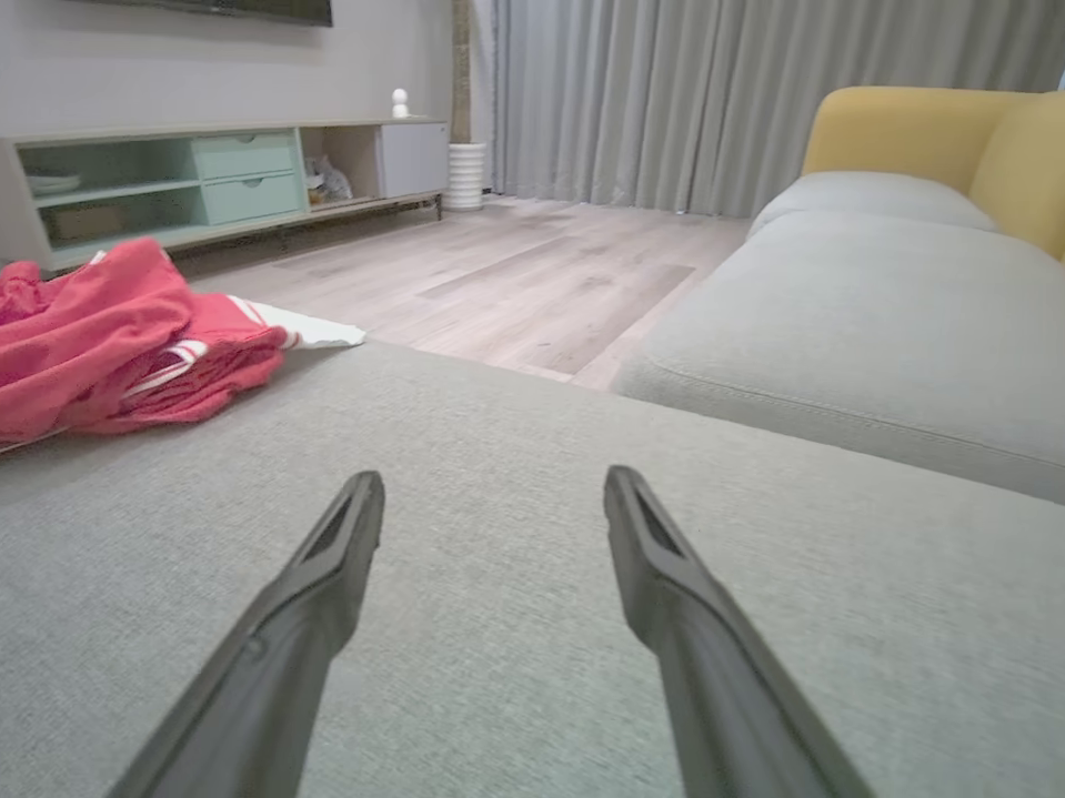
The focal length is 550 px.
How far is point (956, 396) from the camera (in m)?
0.454
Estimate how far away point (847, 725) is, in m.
0.173
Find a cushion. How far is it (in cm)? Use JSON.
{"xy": [897, 339], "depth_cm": 52.9}
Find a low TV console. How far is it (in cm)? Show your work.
Position in the image: (187, 185)
Endpoints: (198, 126), (204, 242)
Span in pixels = sqrt((204 - 198)^2 + (242 - 126)^2) = 116 px
True span ≈ 37.1 cm
Distance = focal length * true span / span in pixels = 550 * 37.1 / 116 = 175.9 cm
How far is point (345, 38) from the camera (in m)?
2.538
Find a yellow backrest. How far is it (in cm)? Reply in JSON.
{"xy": [1055, 139], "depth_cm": 123.9}
